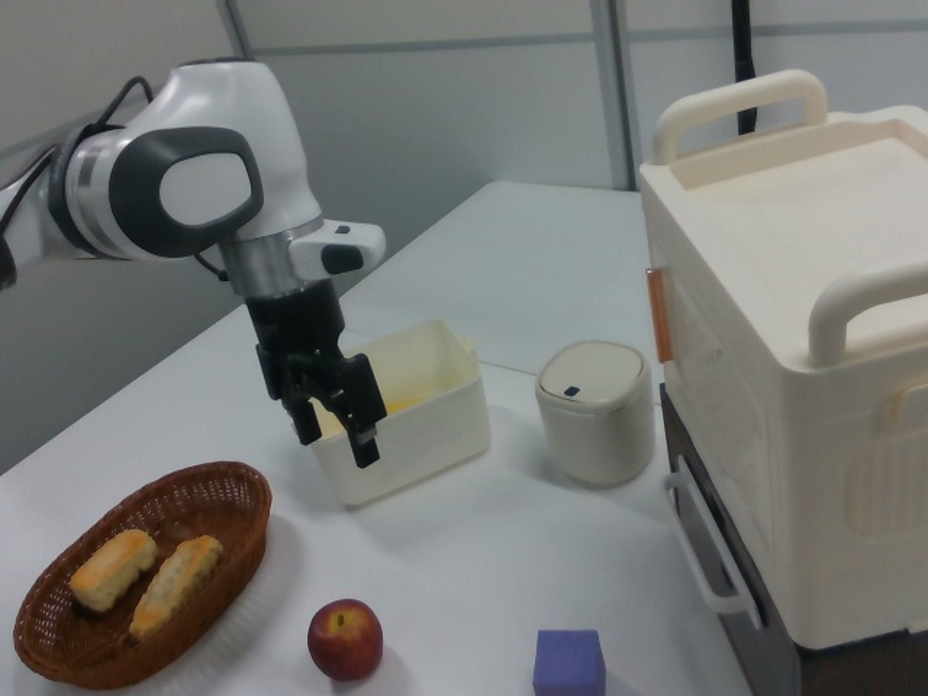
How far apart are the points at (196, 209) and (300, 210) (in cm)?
10.0
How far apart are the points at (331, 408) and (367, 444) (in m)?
0.045
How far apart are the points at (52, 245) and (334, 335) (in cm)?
22.5
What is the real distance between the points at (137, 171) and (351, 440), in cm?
28.1
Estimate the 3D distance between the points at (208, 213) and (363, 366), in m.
0.179
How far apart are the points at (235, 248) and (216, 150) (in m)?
0.094
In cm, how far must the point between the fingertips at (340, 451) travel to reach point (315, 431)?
4.5
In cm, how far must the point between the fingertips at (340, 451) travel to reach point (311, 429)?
4.5
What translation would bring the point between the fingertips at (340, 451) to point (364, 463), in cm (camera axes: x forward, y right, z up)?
-4.3, 2.7, -0.5
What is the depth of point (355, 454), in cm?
75.6
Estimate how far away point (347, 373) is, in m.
0.713
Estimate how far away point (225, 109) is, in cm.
64.4
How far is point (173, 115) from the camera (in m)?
0.624
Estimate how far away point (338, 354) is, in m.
0.741
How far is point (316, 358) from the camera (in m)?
0.735
